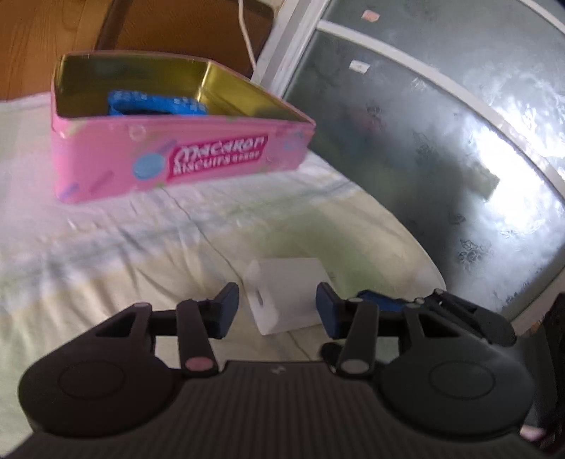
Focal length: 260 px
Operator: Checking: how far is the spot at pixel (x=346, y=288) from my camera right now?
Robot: 21.8 cm
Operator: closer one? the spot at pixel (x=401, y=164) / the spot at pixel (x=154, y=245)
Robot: the spot at pixel (x=154, y=245)
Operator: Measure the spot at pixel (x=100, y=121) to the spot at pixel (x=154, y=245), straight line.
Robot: 9.6 cm
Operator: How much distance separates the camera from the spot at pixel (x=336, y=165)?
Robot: 53.0 cm
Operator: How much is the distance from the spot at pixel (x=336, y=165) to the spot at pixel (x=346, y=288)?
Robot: 36.7 cm
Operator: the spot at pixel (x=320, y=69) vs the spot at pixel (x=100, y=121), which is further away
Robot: the spot at pixel (x=320, y=69)
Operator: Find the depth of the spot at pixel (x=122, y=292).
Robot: 13.3 cm
